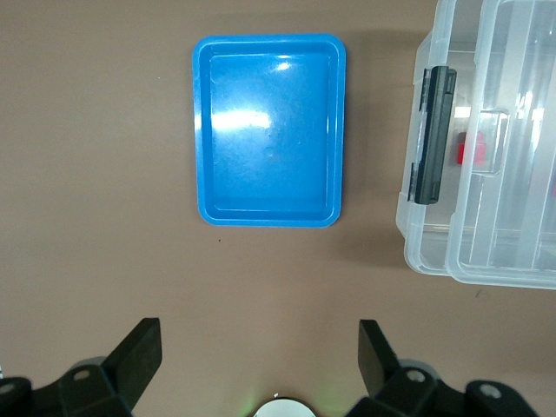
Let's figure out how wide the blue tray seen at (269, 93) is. 25.9 cm
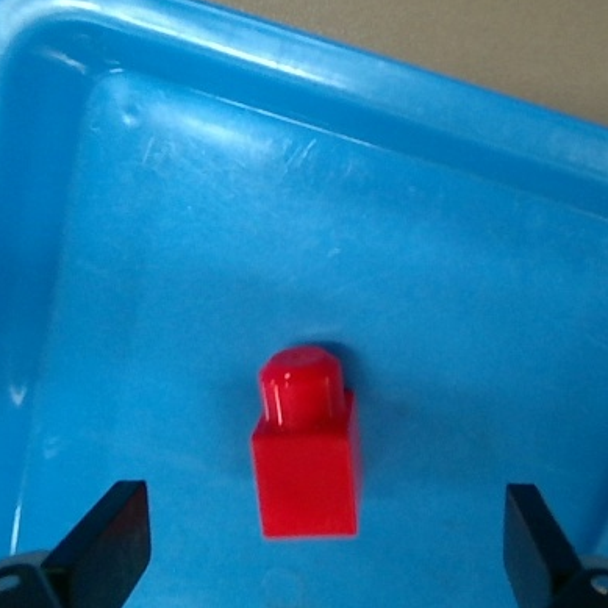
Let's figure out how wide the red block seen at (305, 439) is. 3.2 cm
